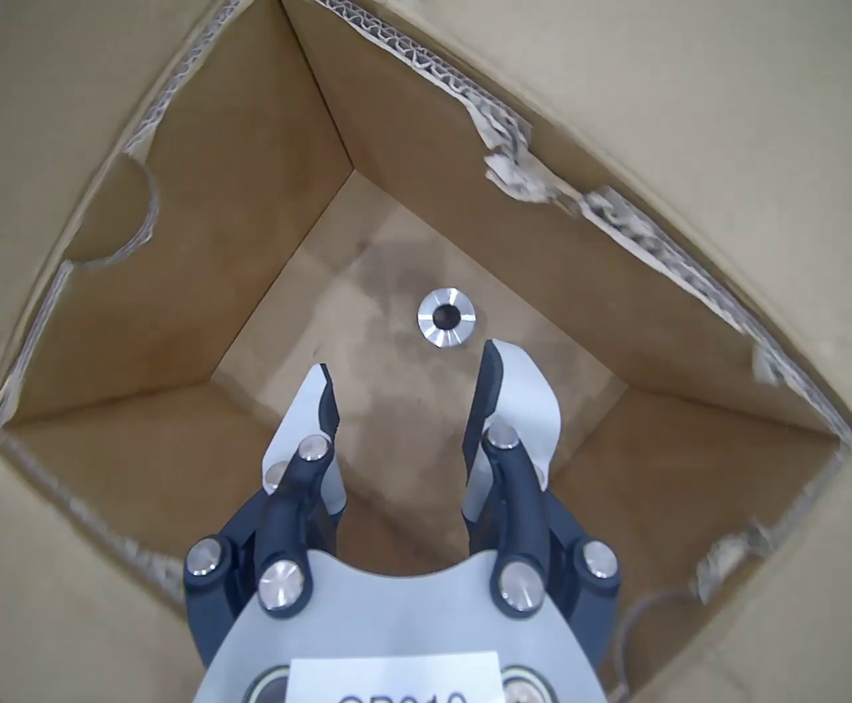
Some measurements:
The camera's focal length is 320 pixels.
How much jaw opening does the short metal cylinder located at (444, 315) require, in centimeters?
Approx. 4.0 cm
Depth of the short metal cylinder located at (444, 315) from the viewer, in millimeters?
Approx. 221 mm
